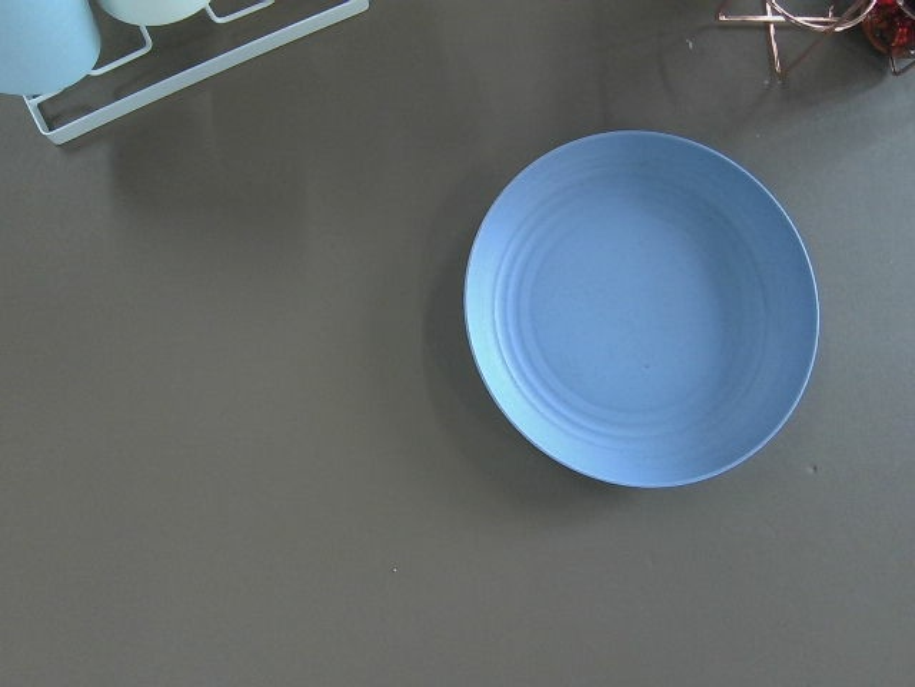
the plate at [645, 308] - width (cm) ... 23
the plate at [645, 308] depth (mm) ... 438
